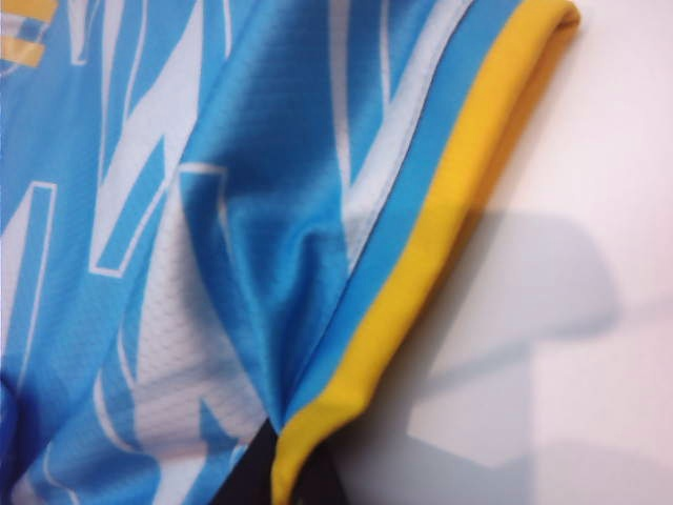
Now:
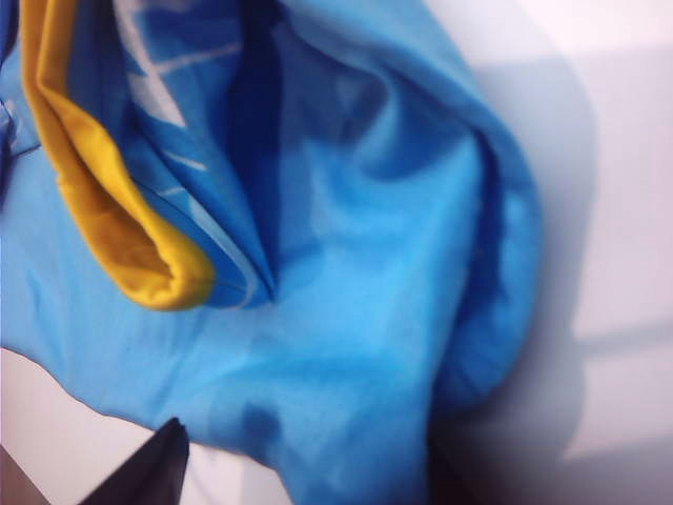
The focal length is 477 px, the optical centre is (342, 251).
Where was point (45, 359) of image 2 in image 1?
out of view
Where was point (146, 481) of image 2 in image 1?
on the gripper
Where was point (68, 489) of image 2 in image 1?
out of view
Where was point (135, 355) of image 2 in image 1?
out of view
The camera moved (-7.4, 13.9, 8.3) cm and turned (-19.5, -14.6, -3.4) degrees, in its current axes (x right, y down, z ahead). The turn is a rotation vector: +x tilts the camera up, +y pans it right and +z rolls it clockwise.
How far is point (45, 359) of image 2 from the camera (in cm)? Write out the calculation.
In image 1: out of view, so can't triangulate
Estimated depth ≈ 25.1 cm
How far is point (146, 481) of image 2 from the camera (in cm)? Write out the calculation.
In image 1: it moves with the camera, so can't triangulate
Estimated depth ≈ 8.0 cm
